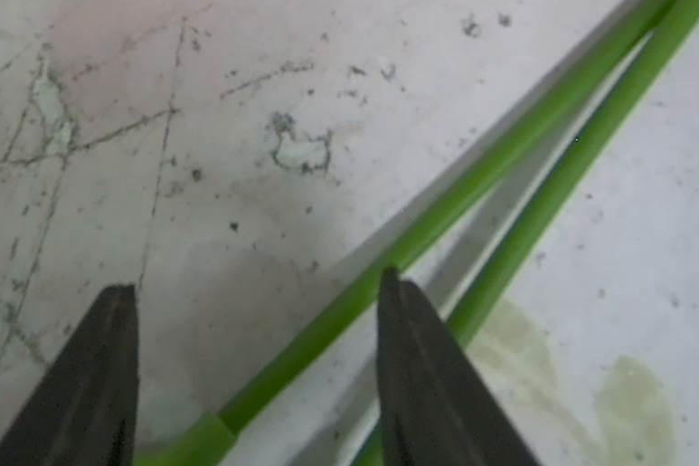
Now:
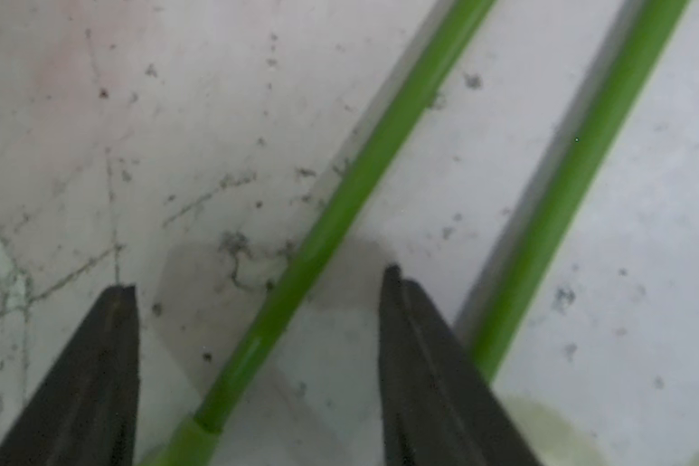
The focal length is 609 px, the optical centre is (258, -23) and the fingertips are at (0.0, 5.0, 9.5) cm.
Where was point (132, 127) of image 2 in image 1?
[212, 2]
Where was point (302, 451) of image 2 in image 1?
[302, 325]
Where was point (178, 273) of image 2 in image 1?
[224, 143]
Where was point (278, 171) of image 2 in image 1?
[333, 65]
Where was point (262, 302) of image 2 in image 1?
[295, 182]
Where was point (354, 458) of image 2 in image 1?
[347, 337]
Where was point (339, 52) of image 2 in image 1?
out of view
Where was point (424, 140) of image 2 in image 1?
[458, 61]
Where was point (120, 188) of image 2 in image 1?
[188, 56]
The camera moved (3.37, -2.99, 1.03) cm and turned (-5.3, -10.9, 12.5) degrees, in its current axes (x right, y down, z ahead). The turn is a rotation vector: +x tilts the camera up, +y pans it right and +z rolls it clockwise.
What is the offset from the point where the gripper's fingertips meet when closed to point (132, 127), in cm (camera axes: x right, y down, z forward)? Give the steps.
Match in image 1: (212, 2)
Lens distortion: small
With the camera's turn undone = (212, 2) rotated by (5.3, 10.9, -12.5) degrees = (328, -57)
Shift in x = 328 − 132 = 196 px
Pixels from centre = 328 − 258 = 70 px
Depth = (focal length × move right − pixels from centre × move ahead) ÷ shift = (609 × 3.37 − 70 × 1.03) ÷ 196 = (2052.33 − 72.1) ÷ 196 = 1980.23 ÷ 196 = 10.1 cm
Right of the camera ≈ -2.1 cm
Down from the camera ≈ 2.3 cm
Offset = (right, down, depth) − fingertips = (-2.1, 2.3, 10.1) − (0.0, 5.0, 9.5) = (-2.1, -2.7, 0.6) cm
Between the fingers? no
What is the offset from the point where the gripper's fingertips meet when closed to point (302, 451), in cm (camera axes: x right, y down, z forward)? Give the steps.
Match in image 1: (302, 325)
Lens distortion: small
With the camera's turn undone = (302, 325) rotated by (5.3, 10.9, -12.5) degrees = (485, 237)
Shift in y = 237 − 451 = -214 px
Pixels from centre = 237 − (-23) = 260 px
Depth = (focal length × move down − pixels from centre × move ahead) ÷ shift = (609 × (-2.99) − 260 × 1.03) ÷ (-214) = (-1820.91 − 267.8) ÷ (-214) = -2088.71 ÷ (-214) = 9.8 cm
Right of the camera ≈ 0.7 cm
Down from the camera ≈ 7.1 cm
Offset = (right, down, depth) − fingertips = (0.7, 7.1, 9.8) − (0.0, 5.0, 9.5) = (0.7, 2.1, 0.3) cm
Between the fingers? no
